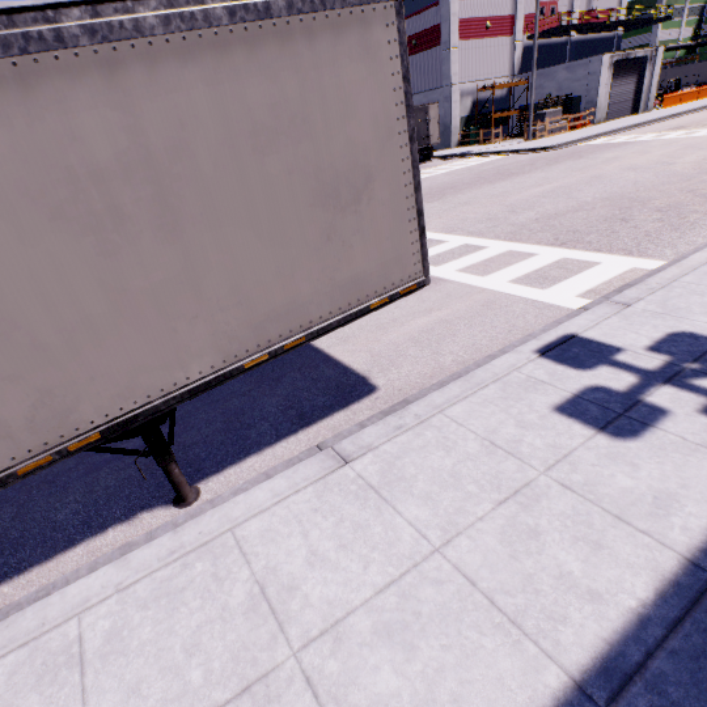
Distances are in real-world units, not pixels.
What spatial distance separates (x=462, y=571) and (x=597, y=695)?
95 cm

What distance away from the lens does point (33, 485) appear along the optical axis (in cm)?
489

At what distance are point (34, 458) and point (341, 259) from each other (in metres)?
3.19

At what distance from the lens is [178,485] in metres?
4.17

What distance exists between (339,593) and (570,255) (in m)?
9.07

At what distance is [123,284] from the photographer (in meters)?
3.19

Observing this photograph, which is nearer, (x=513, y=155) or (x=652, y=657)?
(x=652, y=657)

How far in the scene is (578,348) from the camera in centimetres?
557

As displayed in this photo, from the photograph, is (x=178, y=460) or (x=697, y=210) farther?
(x=697, y=210)

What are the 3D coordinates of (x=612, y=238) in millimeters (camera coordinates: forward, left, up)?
(10239, -5984, 2644)

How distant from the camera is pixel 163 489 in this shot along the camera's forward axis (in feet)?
14.9

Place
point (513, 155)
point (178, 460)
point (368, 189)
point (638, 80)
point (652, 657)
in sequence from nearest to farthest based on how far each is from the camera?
1. point (652, 657)
2. point (368, 189)
3. point (178, 460)
4. point (513, 155)
5. point (638, 80)

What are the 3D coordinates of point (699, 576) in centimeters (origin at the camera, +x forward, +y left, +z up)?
(284, -226, -147)

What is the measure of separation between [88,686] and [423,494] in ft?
9.12

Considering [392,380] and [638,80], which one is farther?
[638,80]

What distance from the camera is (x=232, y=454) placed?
4936 mm

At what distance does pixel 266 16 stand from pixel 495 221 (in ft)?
37.6

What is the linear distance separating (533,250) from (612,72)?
121 feet

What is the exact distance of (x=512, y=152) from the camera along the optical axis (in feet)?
97.6

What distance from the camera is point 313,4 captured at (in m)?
3.36

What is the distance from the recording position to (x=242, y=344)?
3925 mm

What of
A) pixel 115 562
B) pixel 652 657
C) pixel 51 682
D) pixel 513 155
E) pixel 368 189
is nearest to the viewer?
pixel 652 657

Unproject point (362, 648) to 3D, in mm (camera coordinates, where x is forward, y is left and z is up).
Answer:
(2637, -50, -1899)
